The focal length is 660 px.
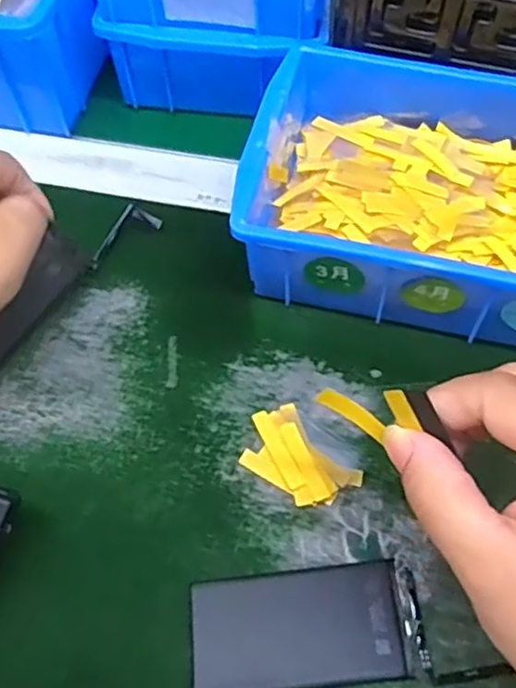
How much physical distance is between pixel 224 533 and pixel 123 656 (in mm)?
59

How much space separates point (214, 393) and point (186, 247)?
90 millimetres

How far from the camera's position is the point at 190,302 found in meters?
0.346

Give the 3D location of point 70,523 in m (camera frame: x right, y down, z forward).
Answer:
(-0.079, 0.076, 0.289)

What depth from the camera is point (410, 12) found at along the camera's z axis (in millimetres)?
317

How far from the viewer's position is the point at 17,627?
0.885 feet

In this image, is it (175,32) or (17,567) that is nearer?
(17,567)

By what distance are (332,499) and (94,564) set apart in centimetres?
10.3

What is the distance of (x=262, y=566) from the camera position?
27.8 centimetres

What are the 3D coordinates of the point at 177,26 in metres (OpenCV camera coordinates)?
(-0.044, -0.177, 0.360)

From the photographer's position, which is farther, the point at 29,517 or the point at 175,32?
the point at 175,32

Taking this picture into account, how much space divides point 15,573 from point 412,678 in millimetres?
164

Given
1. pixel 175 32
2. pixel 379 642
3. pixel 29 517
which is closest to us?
pixel 379 642

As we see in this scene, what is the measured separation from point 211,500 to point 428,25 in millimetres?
256

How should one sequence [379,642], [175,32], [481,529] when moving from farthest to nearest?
[175,32]
[379,642]
[481,529]

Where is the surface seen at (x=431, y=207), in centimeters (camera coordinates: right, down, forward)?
(8.9, -7.0, 32.5)

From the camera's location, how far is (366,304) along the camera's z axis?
0.318 meters

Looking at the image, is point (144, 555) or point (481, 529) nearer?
point (481, 529)

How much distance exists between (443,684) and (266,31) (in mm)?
325

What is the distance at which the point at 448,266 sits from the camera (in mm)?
279

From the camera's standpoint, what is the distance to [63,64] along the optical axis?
37.8 cm

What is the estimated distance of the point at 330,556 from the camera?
0.279 m

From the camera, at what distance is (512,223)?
1.057 ft
